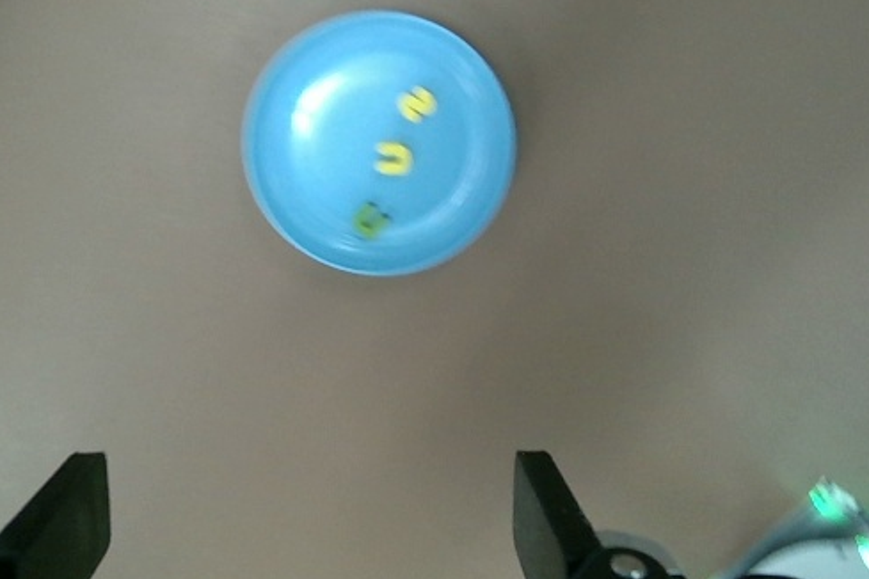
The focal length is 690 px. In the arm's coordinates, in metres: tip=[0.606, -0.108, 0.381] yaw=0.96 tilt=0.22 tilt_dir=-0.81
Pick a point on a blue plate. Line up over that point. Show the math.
Blue plate: at (377, 137)
Where the gripper would land: (365, 138)
Offset right in the image ≈ 0.009 m
Offset up in the image ≈ 0.000 m
Image right, in the arm's axes = (cos(yaw), sin(yaw)) = (cos(0.96), sin(0.96)) = (0.574, 0.819)
Image up, in the arm's axes = (-sin(yaw), cos(yaw)) = (-0.819, 0.574)
Move = offset right × image right + offset up × image up = 0.009 × (0.574, 0.819) + 0.000 × (-0.819, 0.574) = (0.005, 0.007) m
Goal = tip + move = (0.606, -0.108) + (0.005, 0.007) = (0.611, -0.101) m
Distance to move = √(0.005² + 0.007²) = 0.009 m
Lined up before the move (within 0.02 m)? 0.009 < 0.02, so yes
